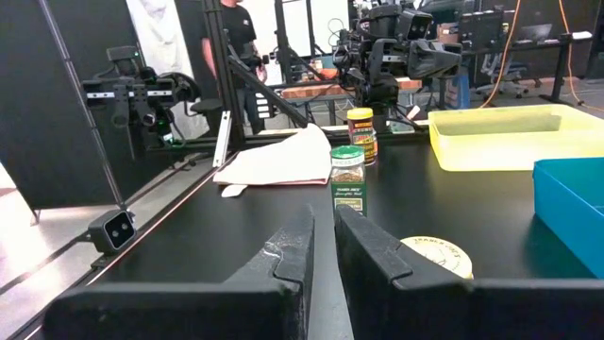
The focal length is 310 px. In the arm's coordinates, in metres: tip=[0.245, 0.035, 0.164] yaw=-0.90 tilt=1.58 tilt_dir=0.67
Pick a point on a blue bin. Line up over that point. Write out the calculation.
Blue bin: pixel (562, 201)
Where the gripper would land: below the image
Error right in the image ≈ 0.253 m
Error up in the image ≈ 0.195 m
Image right, in the arm's axes = (cos(yaw), sin(yaw)) = (cos(-0.90), sin(-0.90)) = (0.622, -0.783)
Image up, in the arm's axes = (-sin(yaw), cos(yaw)) = (0.783, 0.622)
Move = error right × image right + error up × image up = 0.253 × (0.622, -0.783) + 0.195 × (0.783, 0.622) = (0.310, -0.077) m
Goal = tip + move = (0.245, 0.035) + (0.310, -0.077) = (0.555, -0.042) m
Length of the move = √(0.310² + (-0.077)²) = 0.319 m
Already lined up (within 0.02 m)? 0.319 ≥ 0.02, so no
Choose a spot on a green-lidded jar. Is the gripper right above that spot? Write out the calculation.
Green-lidded jar: pixel (349, 189)
Where the gripper would land: below the image
Error right in the image ≈ 0.038 m
Error up in the image ≈ 0.260 m
Image right, in the arm's axes = (cos(yaw), sin(yaw)) = (cos(-0.90), sin(-0.90)) = (0.622, -0.783)
Image up, in the arm's axes = (-sin(yaw), cos(yaw)) = (0.783, 0.622)
Move = error right × image right + error up × image up = 0.038 × (0.622, -0.783) + 0.260 × (0.783, 0.622) = (0.227, 0.132) m
Goal = tip + move = (0.245, 0.035) + (0.227, 0.132) = (0.472, 0.167) m
Length of the move = √(0.227² + 0.132²) = 0.263 m
Lined up (within 0.02 m)? 0.263 ≥ 0.02, so no
